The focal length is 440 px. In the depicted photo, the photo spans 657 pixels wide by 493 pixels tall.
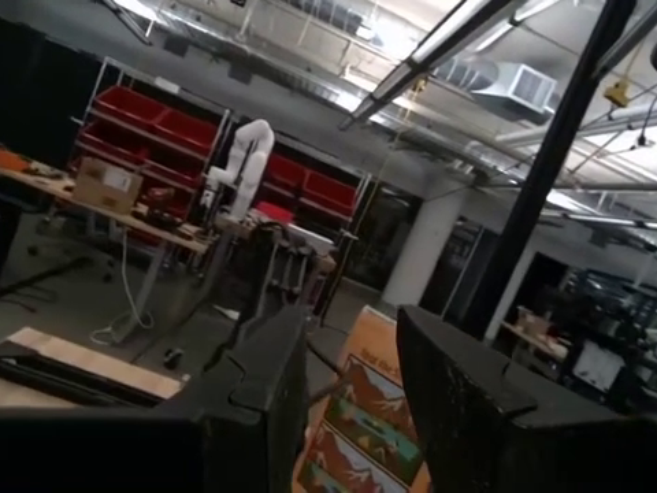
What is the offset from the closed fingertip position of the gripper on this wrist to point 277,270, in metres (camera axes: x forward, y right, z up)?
(0.380, -0.064, -0.006)

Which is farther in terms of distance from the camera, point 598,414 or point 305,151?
point 305,151

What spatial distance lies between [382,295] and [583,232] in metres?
2.446

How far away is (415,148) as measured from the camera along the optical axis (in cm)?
517.4

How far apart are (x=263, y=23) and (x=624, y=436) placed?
4800 mm

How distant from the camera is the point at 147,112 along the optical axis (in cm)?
424.5

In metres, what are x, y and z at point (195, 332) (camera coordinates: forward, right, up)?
(3.382, -1.030, -0.659)

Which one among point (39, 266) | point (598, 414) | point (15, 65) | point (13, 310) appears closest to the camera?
point (598, 414)

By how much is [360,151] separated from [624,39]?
4.413m

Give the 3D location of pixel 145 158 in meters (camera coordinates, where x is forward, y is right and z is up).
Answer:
(4.208, -1.757, 0.847)

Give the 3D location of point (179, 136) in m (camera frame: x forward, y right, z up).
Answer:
(4.276, -1.447, 1.071)

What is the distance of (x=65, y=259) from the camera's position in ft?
12.112

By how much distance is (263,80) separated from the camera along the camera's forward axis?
4.752 metres

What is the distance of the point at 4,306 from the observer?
2618 millimetres

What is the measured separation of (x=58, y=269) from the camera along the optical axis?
347.7 cm

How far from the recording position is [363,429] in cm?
65.8

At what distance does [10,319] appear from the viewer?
8.191ft

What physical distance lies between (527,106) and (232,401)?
13.330 ft

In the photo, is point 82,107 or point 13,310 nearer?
point 13,310

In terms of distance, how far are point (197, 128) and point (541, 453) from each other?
464.1cm

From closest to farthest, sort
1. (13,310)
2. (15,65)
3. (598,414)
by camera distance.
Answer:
1. (598,414)
2. (13,310)
3. (15,65)

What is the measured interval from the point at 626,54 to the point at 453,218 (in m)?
4.591

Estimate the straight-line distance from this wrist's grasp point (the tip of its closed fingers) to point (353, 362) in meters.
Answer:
0.603

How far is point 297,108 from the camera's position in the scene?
4.836 meters

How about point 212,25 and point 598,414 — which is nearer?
point 598,414

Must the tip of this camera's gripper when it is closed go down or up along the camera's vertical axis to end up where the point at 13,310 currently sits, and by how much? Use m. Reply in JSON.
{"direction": "down", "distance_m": 0.367}

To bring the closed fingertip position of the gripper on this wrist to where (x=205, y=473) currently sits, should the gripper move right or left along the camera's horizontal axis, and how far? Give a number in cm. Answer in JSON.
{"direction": "left", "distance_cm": 1.8}
